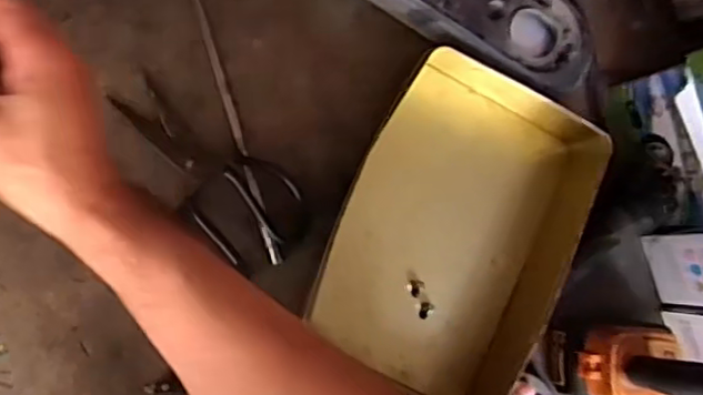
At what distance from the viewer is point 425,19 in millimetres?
687

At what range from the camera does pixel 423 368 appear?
699mm

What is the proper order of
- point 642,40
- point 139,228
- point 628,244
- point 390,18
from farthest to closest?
point 642,40 > point 628,244 > point 390,18 > point 139,228

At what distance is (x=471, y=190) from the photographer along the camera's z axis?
2.386 ft

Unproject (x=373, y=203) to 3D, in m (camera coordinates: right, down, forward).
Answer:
(0.016, 0.007, 0.700)

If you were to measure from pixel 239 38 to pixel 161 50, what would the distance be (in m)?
0.08

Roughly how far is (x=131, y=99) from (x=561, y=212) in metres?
0.43

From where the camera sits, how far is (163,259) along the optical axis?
324 millimetres

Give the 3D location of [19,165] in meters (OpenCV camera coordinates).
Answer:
(-0.159, -0.015, 0.302)

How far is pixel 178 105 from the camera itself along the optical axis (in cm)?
62.9

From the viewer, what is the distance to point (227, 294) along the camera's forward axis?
0.34m

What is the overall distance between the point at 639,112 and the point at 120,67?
1.742ft

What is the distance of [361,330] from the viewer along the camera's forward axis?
692mm

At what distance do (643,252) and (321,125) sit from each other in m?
0.38

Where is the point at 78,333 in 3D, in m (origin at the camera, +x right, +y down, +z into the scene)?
(-0.256, 0.127, 0.598)

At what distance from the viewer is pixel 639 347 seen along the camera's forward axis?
0.70 metres

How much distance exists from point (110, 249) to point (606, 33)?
689 mm

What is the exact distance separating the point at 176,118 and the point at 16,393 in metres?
0.29

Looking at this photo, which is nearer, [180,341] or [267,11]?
[180,341]

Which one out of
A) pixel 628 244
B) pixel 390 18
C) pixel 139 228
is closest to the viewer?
pixel 139 228

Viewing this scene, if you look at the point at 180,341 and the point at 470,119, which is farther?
the point at 470,119

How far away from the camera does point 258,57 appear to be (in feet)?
2.19

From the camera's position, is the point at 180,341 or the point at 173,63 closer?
the point at 180,341
